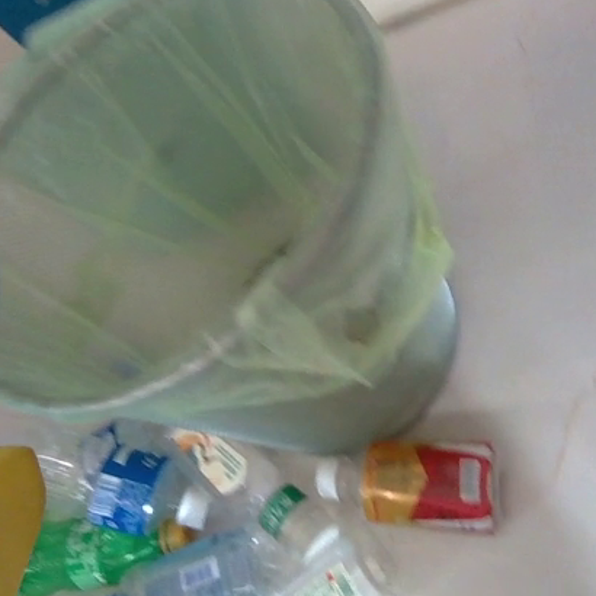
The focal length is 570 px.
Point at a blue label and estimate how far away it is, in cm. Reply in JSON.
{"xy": [124, 489], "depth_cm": 43.5}
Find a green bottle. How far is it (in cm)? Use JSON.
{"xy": [79, 554], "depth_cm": 46.2}
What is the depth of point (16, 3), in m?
0.614
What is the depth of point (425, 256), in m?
0.319
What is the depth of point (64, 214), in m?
0.385
